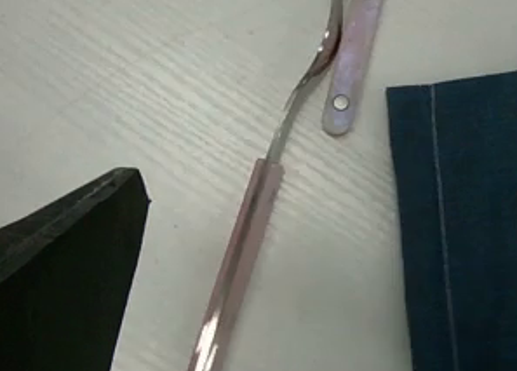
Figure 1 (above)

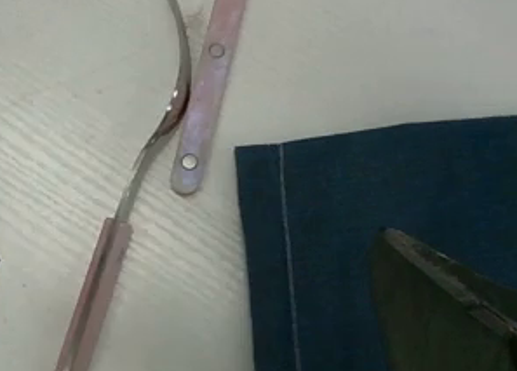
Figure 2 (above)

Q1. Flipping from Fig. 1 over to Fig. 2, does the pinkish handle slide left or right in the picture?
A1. left

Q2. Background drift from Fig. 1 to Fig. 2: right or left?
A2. left

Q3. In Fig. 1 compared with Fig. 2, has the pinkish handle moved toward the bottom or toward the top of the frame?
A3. toward the top

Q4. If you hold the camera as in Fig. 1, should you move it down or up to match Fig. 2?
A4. up

